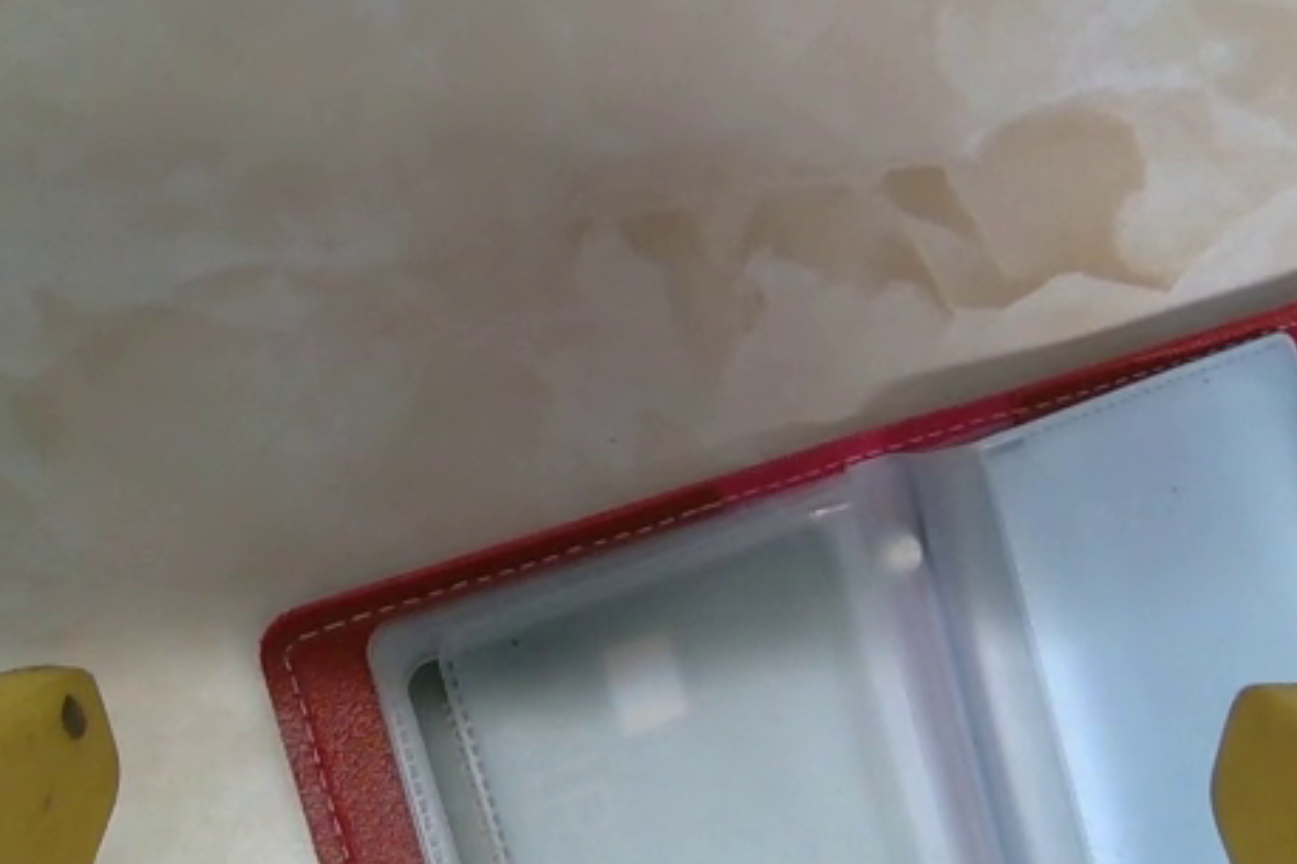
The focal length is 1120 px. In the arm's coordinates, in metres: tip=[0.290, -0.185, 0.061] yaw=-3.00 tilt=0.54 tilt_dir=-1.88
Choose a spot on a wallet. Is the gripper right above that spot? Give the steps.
Wallet: at (848, 715)
Going straight down, the gripper lands at: (567, 609)
Error right in the picture ≈ 0.038 m
Error up in the picture ≈ -0.016 m
Picture right, in the arm's axes = (cos(yaw), sin(yaw)) = (cos(-3.00), sin(-3.00)) = (-0.990, -0.141)
Picture up, in the arm's axes = (-sin(yaw), cos(yaw)) = (0.141, -0.990)
Move = error right * picture right + error up * picture up = 0.038 * (-0.990, -0.141) + (-0.016) * (0.141, -0.990) = (-0.040, 0.010) m
New position = tip + move = (0.290, -0.185) + (-0.040, 0.010) = (0.250, -0.175) m
Distance to move = sqrt((-0.040)^2 + 0.010^2) = 0.041 m
Lined up (within 0.02 m)? 0.041 >= 0.02, so no
